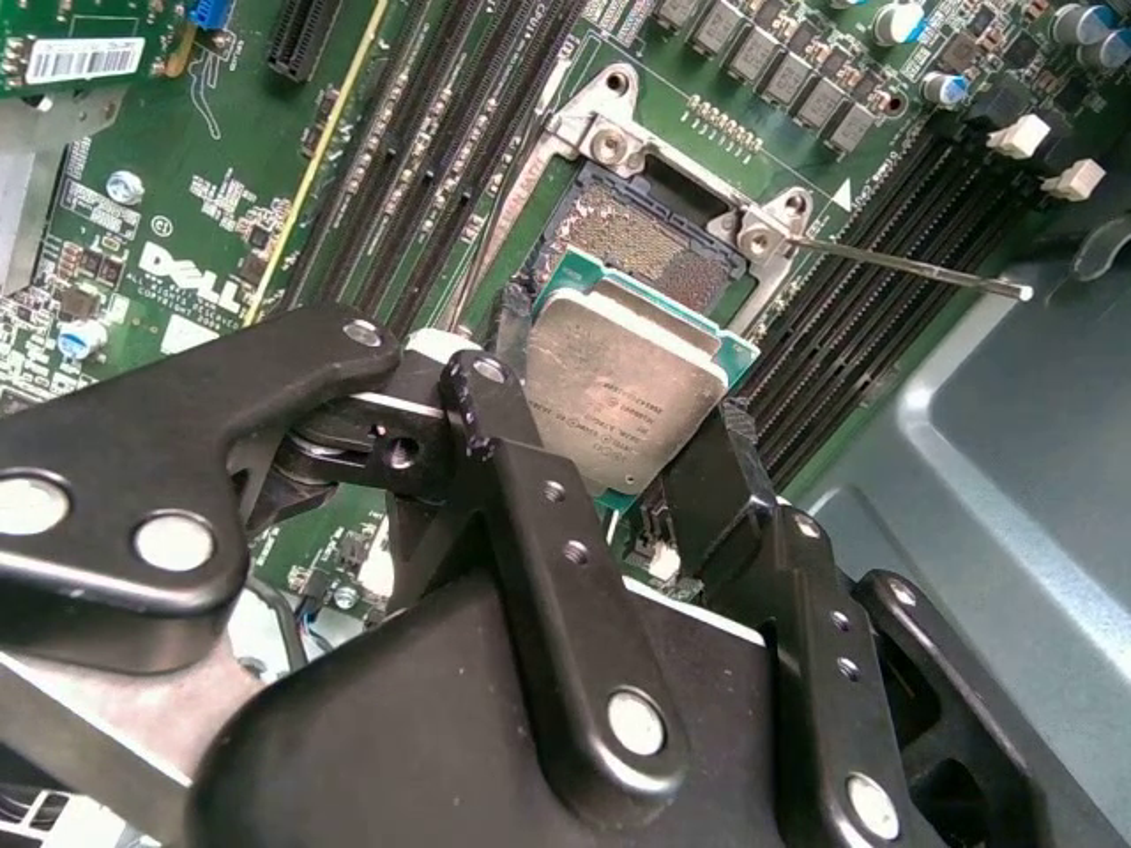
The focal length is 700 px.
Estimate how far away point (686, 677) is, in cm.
8.0
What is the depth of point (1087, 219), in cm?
17.8
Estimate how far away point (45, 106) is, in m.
0.121
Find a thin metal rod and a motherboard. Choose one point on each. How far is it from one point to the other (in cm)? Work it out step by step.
Thin metal rod: pixel (986, 283), depth ≈ 12.3 cm
Motherboard: pixel (407, 159), depth ≈ 17.1 cm
Difference across the image ≈ 12.0 cm
Depth difference = 17.1 - 12.3 = 4.8 cm
Distance = sqrt(difference across the image^2 + depth difference^2) = sqrt(12.0^2 + 4.8^2) = 12.9 cm
